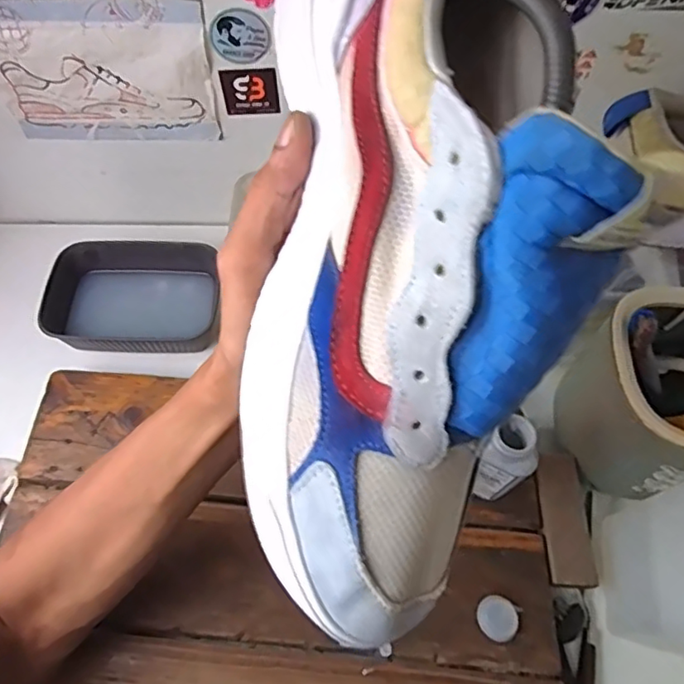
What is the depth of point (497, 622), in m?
0.396
